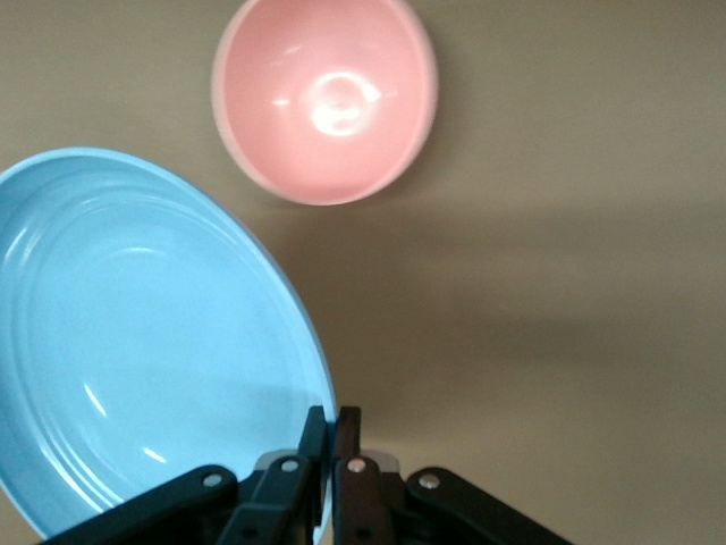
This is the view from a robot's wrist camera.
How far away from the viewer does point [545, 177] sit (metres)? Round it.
0.31 m
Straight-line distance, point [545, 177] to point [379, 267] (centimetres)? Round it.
14 cm
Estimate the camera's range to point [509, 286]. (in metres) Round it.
0.33 m
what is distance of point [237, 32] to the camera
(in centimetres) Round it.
27 cm
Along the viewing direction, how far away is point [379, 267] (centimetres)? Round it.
34 cm
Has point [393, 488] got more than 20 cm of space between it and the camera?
Nope
